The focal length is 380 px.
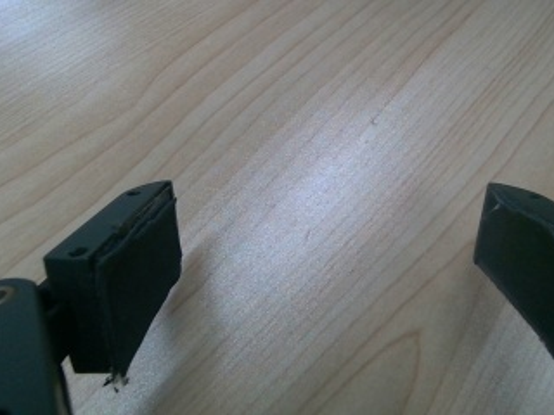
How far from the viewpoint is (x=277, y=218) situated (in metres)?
0.120

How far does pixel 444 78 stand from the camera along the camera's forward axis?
143 millimetres

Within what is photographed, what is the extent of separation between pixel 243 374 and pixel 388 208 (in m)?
0.066

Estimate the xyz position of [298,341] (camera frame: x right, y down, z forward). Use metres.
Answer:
(0.006, 0.037, 0.104)

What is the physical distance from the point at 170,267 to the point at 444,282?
7.8cm

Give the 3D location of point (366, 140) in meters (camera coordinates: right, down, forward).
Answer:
(0.032, -0.024, 0.131)

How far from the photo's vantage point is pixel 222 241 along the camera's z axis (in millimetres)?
117

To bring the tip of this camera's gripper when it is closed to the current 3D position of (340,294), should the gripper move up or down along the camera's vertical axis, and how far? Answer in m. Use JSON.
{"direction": "down", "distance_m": 0.024}

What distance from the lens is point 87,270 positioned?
0.214ft

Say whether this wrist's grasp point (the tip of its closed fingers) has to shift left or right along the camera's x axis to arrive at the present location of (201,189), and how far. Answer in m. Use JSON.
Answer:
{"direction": "left", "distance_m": 0.043}

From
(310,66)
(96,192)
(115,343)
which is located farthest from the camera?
(310,66)

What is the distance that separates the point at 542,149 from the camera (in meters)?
0.128

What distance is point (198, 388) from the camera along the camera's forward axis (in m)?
0.100

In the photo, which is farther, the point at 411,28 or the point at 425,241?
the point at 411,28

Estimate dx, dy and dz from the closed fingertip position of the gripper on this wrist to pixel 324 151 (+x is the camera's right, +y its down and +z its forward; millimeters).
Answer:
(-2, -22, 19)

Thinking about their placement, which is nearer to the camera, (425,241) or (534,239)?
(534,239)

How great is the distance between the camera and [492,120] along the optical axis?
133 mm

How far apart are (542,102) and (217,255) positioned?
0.134 metres

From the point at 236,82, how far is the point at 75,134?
60 millimetres

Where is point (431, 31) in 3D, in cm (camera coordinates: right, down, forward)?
(6.6, -7.5, 15.4)

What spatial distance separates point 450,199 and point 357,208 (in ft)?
0.104

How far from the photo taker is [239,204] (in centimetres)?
12.2

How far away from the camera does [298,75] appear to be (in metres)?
0.145

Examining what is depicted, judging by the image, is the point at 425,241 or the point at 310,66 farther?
the point at 310,66

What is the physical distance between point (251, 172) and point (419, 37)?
94mm

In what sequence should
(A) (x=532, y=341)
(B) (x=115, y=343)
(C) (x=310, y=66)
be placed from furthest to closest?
(C) (x=310, y=66), (A) (x=532, y=341), (B) (x=115, y=343)

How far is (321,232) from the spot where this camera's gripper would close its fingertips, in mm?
10
